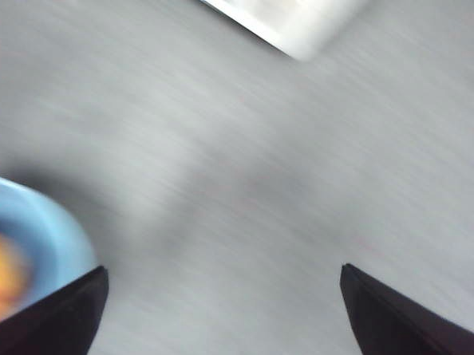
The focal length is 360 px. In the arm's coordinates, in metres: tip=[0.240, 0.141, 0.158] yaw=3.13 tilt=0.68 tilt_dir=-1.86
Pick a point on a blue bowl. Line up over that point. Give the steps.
Blue bowl: pixel (56, 247)
Where the gripper would land: (182, 283)
Error right in the picture ≈ -0.082 m
Error up in the picture ≈ 0.022 m
Picture right, in the arm's axes = (cos(yaw), sin(yaw)) = (cos(3.13), sin(3.13)) = (-1.000, 0.012)
Picture up, in the arm's axes = (-sin(yaw), cos(yaw)) = (-0.012, -1.000)
Move = error right × picture right + error up × picture up = -0.082 × (-1.000, 0.012) + 0.022 × (-0.012, -1.000) = (0.082, -0.023) m
New position = tip + move = (0.240, 0.141) + (0.082, -0.023) = (0.322, 0.118) m
Distance to move = √(0.082² + (-0.023)²) = 0.085 m
Lined up already (within 0.02 m)? 0.085 ≥ 0.02, so no
